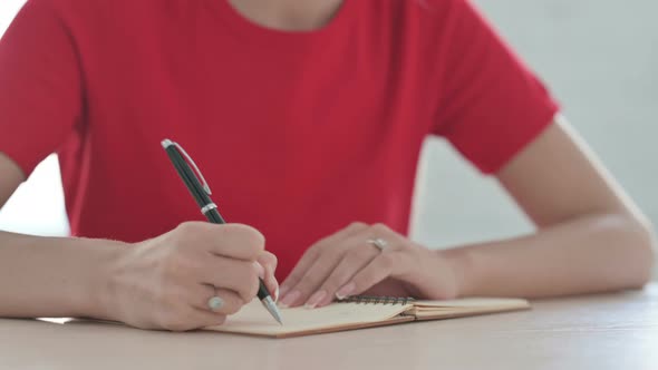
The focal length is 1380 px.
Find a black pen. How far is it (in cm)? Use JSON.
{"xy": [209, 206], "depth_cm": 81.3}
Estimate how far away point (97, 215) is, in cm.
107.5
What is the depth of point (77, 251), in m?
0.837
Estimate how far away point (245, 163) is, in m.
1.085
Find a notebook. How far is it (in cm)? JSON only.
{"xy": [359, 314], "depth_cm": 82.0}
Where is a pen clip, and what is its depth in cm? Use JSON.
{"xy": [190, 162], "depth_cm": 83.3}
